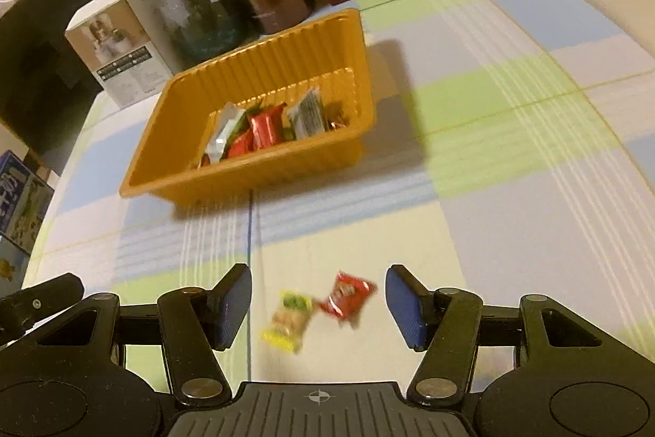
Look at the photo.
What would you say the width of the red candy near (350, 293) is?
0.025 meters
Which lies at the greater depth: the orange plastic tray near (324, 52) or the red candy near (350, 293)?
the orange plastic tray
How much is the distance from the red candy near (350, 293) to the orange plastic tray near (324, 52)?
0.300 meters
